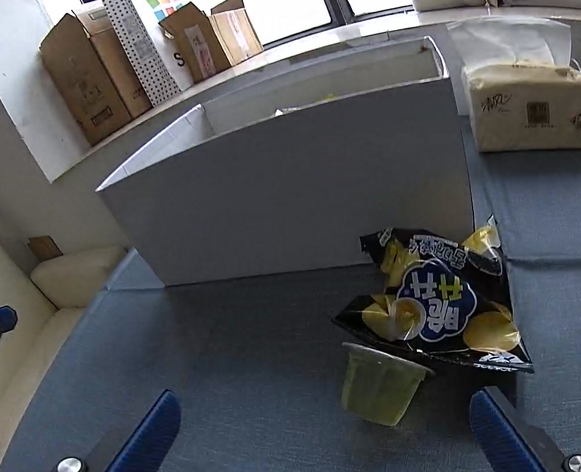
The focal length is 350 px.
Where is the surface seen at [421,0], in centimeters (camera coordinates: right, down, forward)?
(26.5, -53.5, 60.7)

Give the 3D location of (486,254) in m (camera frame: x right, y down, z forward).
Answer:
(0.104, 0.007, 0.167)

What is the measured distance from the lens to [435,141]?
17.5 centimetres

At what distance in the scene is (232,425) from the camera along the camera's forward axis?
18.2 cm

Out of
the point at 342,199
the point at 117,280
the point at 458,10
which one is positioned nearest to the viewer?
the point at 342,199

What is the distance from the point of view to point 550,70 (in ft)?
0.795

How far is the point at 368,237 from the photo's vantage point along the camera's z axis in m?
0.229

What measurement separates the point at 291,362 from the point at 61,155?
99.2 cm

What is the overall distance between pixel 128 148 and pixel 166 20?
390mm

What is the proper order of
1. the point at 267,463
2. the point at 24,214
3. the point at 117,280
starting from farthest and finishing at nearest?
the point at 24,214 > the point at 117,280 > the point at 267,463

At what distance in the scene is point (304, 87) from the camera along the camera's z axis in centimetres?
37.5

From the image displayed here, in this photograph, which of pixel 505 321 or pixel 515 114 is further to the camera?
pixel 515 114

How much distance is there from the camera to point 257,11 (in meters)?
0.926

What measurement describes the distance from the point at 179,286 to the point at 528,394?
30.0 centimetres

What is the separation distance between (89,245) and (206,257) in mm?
854

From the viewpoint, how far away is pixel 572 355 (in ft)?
0.423

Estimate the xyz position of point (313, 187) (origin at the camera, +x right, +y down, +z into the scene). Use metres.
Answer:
(0.014, -0.030, 0.218)

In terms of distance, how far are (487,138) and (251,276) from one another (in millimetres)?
259

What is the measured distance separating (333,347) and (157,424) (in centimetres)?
13.0

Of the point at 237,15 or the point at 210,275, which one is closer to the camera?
the point at 210,275

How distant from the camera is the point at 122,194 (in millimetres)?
267

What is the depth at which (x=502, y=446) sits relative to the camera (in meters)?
0.071

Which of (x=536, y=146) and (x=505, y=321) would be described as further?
(x=536, y=146)
